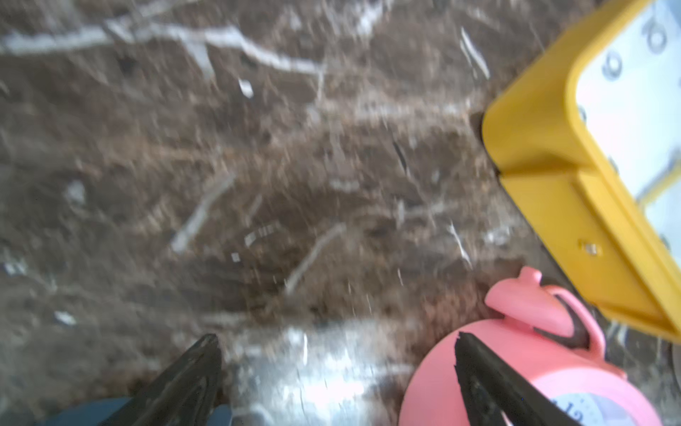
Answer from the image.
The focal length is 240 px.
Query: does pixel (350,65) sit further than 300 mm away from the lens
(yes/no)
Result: no
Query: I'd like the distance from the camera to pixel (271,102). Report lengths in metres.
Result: 0.112 m
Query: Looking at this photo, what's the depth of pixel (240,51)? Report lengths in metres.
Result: 0.110 m
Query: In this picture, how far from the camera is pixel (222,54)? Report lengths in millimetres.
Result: 109 mm
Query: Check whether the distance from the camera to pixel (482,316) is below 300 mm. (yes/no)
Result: yes
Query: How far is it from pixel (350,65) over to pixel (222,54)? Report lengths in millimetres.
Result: 60 mm
